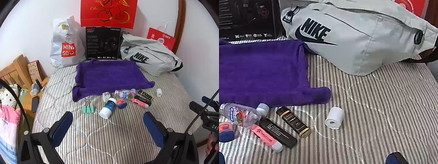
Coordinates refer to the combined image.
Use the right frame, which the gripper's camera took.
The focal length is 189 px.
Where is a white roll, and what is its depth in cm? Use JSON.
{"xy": [334, 117], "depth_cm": 33.4}
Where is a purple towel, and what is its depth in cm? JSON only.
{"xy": [246, 77], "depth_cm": 44.7}
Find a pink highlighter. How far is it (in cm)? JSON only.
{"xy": [265, 136], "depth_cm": 32.6}
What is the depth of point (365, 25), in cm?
36.2
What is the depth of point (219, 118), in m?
0.37
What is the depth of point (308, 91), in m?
0.36
